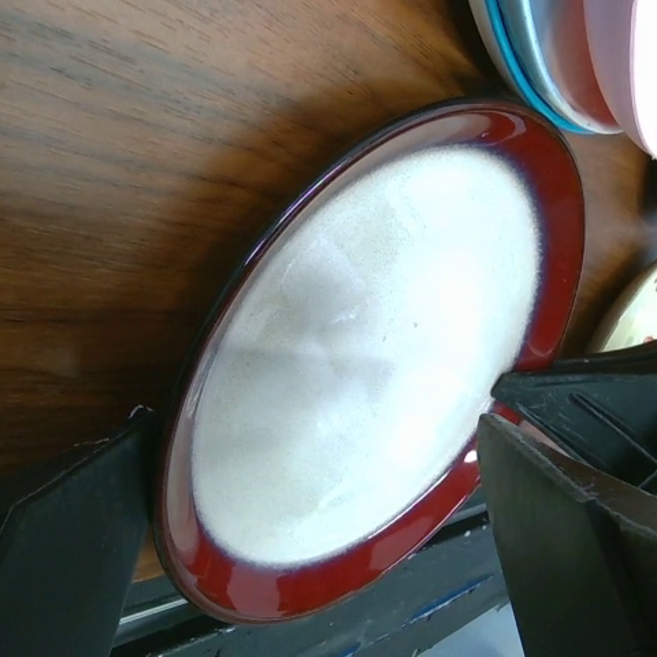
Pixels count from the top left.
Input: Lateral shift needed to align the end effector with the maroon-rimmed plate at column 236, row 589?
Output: 3.0 centimetres to the left
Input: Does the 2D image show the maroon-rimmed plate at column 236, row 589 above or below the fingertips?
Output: below
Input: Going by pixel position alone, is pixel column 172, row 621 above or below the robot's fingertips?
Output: below
